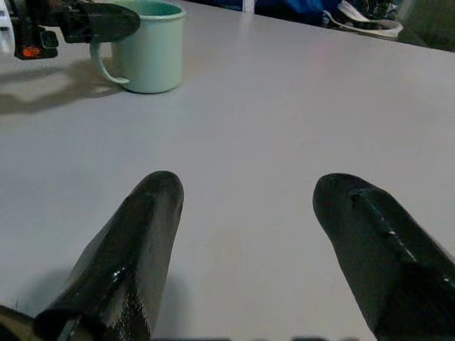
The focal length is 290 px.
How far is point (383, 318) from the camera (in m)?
0.067
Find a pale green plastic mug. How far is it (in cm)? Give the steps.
Location: (147, 57)
Endpoints: (92, 43), (182, 48)
Apparent size = √((182 − 92)² + (48 − 43)²) = 90 px
Real size ≈ 9.1 cm
Depth = focal length × real size / apparent size = 290 × 9.1 / 90 = 29.3 cm
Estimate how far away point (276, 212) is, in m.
0.195
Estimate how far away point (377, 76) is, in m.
0.435
